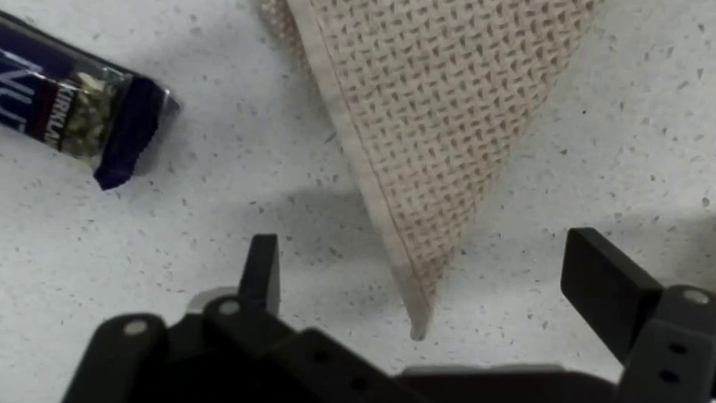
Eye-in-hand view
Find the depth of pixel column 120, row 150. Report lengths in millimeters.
approx. 185 millimeters

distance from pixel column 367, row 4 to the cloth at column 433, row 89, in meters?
approx. 0.035 meters

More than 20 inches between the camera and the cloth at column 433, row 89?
no

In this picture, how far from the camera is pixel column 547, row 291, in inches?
approx. 9.6 inches

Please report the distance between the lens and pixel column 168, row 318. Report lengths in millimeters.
approx. 258 millimeters

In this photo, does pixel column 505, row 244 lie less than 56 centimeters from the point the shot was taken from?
yes

